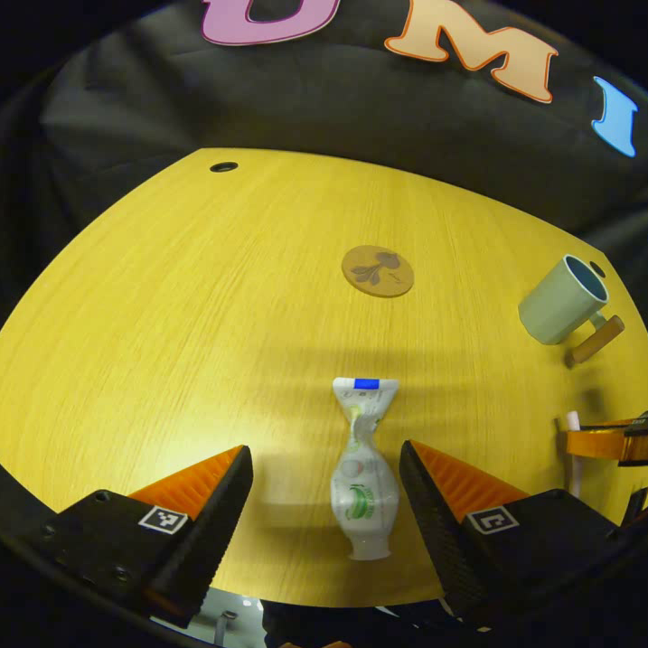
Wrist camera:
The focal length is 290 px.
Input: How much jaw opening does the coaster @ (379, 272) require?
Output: 8.1 cm
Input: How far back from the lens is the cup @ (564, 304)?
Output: 23.3 cm
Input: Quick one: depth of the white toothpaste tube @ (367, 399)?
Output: 19.7 cm
